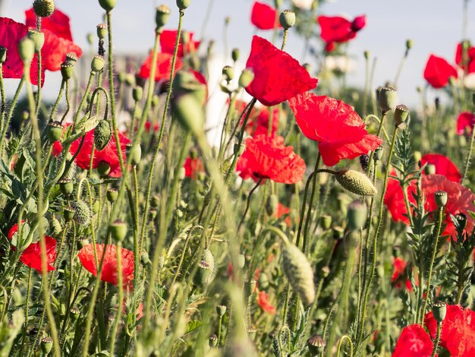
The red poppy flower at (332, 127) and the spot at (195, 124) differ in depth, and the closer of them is the spot at (195, 124).
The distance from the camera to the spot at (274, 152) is 75.1 cm.
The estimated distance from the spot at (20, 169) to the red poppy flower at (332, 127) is 19.2 cm.
